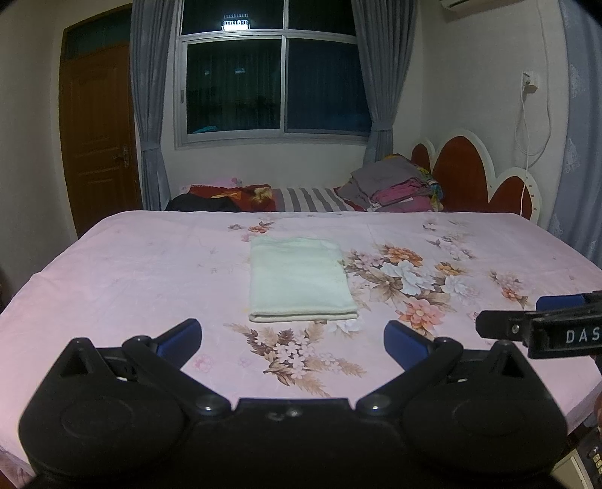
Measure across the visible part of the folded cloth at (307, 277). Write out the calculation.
Actual span ~ 18.4 cm
Edge pixels: (249, 279), (347, 277)
Apparent span = sqrt((347 - 249)**2 + (279 - 277)**2) = 98 px
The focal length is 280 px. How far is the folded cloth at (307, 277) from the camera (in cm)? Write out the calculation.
Depth = focal length * actual span / apparent span = 280 * 18.4 / 98 = 52.6 cm
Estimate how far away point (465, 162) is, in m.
1.571
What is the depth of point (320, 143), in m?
2.260
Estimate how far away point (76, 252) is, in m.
0.603
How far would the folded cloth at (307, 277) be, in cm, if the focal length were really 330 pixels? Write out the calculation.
Depth = focal length * actual span / apparent span = 330 * 18.4 / 98 = 62.0 cm
